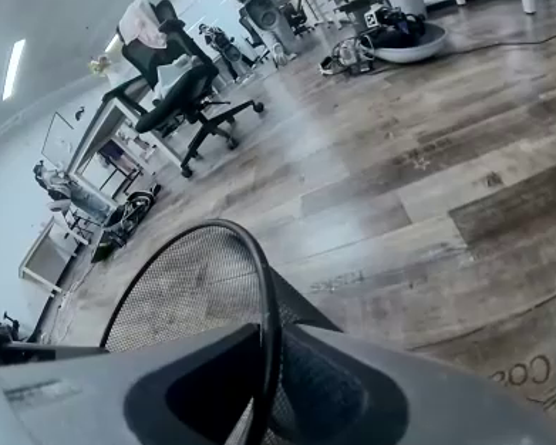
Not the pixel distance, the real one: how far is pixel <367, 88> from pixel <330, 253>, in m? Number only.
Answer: 0.741
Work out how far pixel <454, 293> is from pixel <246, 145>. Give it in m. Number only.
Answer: 1.056
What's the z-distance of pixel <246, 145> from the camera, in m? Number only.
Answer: 1.081
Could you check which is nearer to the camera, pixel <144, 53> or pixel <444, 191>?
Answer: pixel <444, 191>
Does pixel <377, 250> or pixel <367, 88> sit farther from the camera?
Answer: pixel <367, 88>
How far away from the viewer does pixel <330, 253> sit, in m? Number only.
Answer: 0.428
